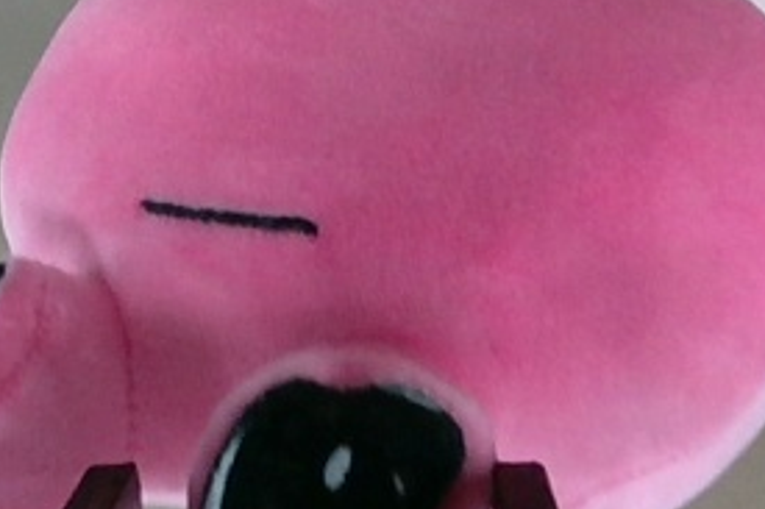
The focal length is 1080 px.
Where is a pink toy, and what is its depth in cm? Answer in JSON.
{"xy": [399, 193], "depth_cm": 17.7}
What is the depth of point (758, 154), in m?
0.19
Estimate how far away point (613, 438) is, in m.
0.17
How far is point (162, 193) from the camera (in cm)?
18.2
